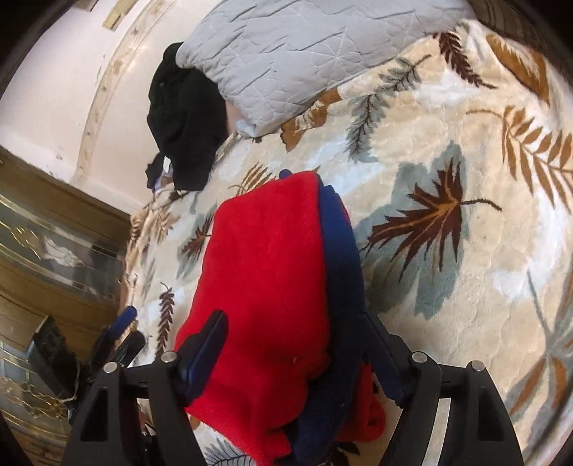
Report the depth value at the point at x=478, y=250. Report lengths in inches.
4.7
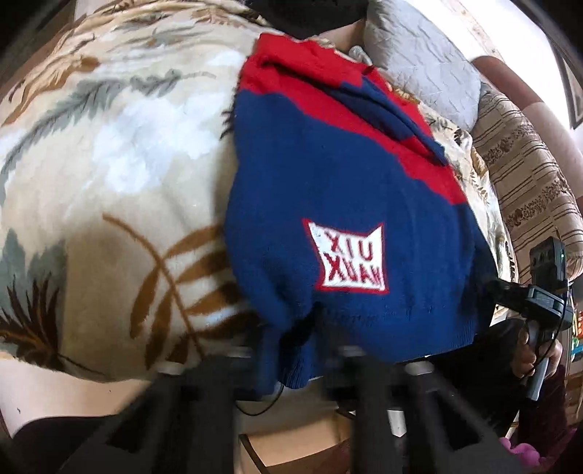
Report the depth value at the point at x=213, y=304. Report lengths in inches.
4.2
